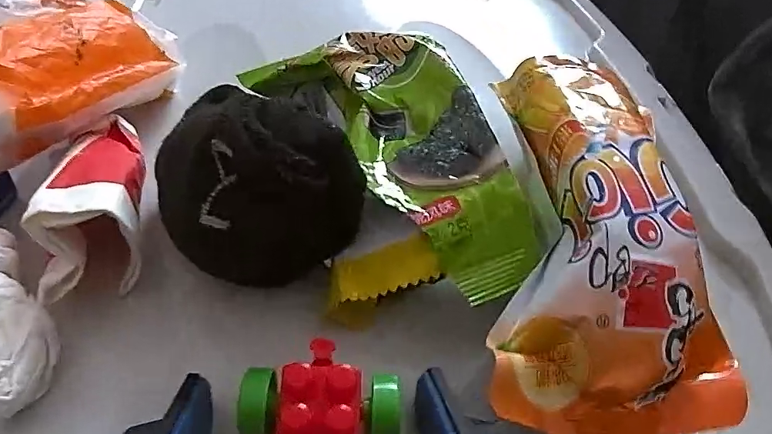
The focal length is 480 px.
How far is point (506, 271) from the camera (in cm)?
12.1
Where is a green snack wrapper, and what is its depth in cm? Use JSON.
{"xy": [427, 151], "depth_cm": 13.3}
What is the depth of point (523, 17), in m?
0.26
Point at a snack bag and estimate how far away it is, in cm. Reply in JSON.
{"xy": [47, 75], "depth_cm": 13.6}
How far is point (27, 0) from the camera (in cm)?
14.5
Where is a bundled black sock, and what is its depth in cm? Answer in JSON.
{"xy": [261, 185], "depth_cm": 11.0}
